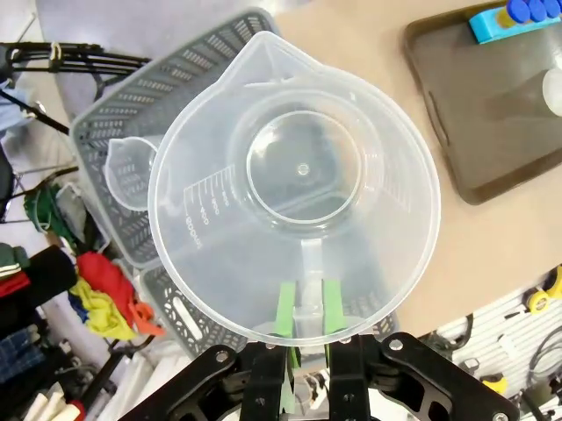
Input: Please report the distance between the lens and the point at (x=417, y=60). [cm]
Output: 39.7
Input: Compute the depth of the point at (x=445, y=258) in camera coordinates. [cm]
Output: 48.8
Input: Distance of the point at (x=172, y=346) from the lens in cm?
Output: 171.3
